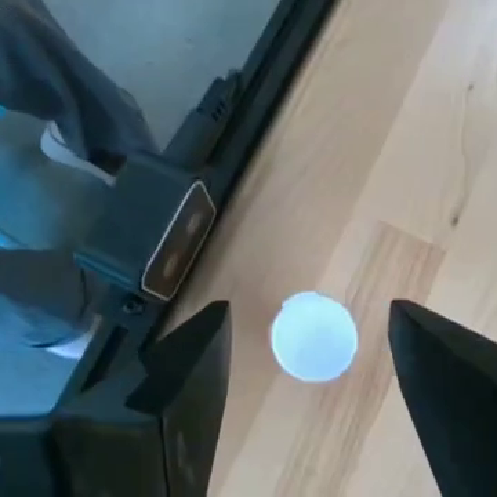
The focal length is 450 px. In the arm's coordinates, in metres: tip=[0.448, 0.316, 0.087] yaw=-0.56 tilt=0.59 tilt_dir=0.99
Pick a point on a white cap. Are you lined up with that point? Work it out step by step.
White cap: pixel (315, 340)
Going straight down, the gripper lands at: (303, 331)
Error right in the picture ≈ 0.003 m
Error up in the picture ≈ -0.003 m
Picture right, in the arm's axes = (cos(yaw), sin(yaw)) = (cos(-0.56), sin(-0.56)) = (0.847, -0.531)
Picture up, in the arm's axes = (-sin(yaw), cos(yaw)) = (0.531, 0.847)
Move = error right × picture right + error up × picture up = 0.003 × (0.847, -0.531) + (-0.003) × (0.531, 0.847) = (0.001, -0.004) m
Goal = tip + move = (0.448, 0.316) + (0.001, -0.004) = (0.449, 0.312) m
Length of the move = √(0.001² + (-0.004)²) = 0.004 m
Lined up (within 0.02 m)? 0.004 < 0.02, so yes
